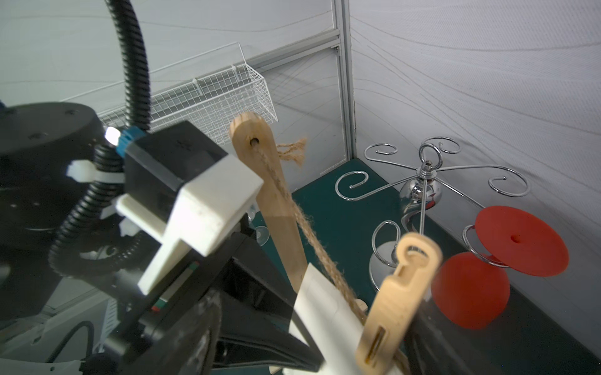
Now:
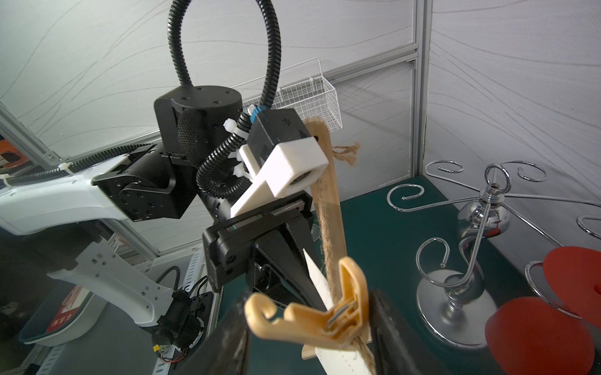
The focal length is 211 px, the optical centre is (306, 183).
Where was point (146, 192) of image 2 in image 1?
moved
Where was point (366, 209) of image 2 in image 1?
[311, 199]
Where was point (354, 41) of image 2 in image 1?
[277, 24]
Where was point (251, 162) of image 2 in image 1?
moved
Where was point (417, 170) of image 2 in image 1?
[351, 153]
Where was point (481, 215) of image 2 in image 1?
[419, 191]
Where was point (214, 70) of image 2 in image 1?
[97, 56]
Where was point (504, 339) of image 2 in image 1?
[447, 295]
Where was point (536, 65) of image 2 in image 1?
[441, 50]
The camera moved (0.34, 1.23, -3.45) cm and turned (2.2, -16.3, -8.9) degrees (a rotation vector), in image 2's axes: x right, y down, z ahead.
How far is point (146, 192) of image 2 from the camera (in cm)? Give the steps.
Match in image 1: it moved, so can't triangulate
Depth ≈ 20.1 cm
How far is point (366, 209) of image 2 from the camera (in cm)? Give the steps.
Match in image 1: (311, 199)
Lens distortion: small
With the camera's turn undone = (311, 199) rotated by (-2.2, 16.3, 8.9) degrees = (370, 214)
Parallax in y = 214 − 209 = 5 px, too small to triangulate
Depth ≈ 73.5 cm
